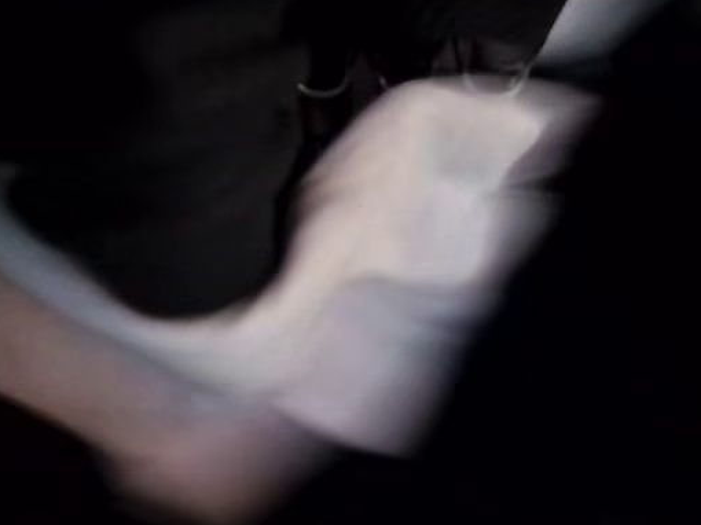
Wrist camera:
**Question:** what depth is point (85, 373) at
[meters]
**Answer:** 0.084

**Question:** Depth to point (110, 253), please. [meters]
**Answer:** 0.065

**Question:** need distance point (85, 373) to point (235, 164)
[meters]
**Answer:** 0.053

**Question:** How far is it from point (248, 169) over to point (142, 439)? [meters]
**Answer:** 0.060

